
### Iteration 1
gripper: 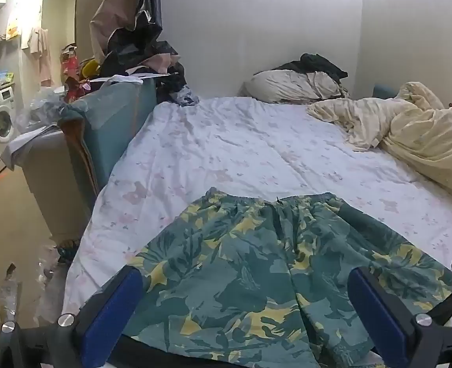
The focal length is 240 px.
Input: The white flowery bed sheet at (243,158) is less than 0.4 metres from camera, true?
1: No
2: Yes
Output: 1
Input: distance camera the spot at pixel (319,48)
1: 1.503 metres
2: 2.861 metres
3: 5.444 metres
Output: 1
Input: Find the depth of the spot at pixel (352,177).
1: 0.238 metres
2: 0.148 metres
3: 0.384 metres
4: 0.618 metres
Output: 4
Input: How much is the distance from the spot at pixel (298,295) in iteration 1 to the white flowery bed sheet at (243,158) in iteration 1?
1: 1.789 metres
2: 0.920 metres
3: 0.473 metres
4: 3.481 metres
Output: 3

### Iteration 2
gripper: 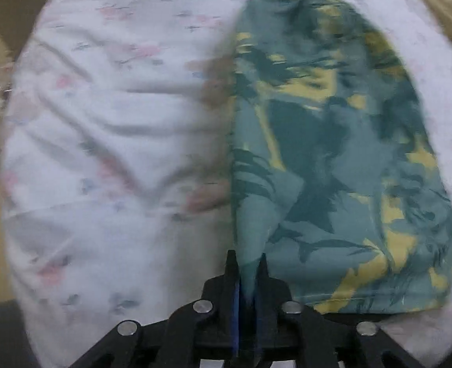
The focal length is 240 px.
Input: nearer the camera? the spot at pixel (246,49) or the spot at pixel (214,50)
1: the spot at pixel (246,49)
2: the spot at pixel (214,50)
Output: 1
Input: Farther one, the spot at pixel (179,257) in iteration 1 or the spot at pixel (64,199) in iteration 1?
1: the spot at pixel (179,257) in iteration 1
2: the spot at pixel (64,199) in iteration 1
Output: 2
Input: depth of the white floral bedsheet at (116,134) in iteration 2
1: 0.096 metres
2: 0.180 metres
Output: 2
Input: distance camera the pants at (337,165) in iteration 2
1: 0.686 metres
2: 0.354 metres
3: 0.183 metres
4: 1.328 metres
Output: 3
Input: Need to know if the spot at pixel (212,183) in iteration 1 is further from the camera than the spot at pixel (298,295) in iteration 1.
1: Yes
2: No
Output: 1
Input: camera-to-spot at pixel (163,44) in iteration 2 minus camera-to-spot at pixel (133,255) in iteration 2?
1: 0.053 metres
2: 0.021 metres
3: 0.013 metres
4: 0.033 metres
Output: 1
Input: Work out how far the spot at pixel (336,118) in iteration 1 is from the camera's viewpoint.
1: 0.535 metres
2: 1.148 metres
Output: 2
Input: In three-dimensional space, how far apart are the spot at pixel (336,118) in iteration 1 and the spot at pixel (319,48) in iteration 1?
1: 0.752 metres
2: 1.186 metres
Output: 1
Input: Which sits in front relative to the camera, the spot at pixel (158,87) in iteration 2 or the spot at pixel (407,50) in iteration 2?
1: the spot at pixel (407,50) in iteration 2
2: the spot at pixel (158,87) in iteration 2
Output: 2
